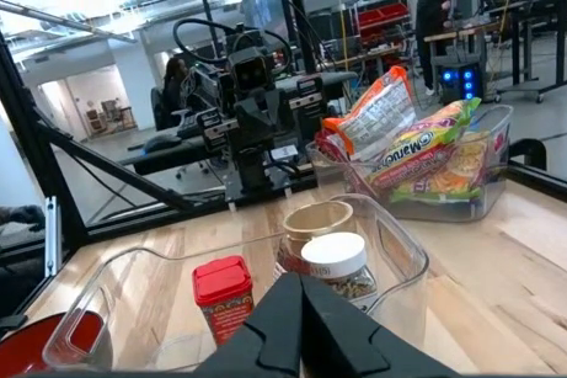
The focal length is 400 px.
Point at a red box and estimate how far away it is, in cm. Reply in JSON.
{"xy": [220, 277], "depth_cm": 33.4}
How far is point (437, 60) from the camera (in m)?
4.76
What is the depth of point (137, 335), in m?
0.44
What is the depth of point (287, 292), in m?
0.09
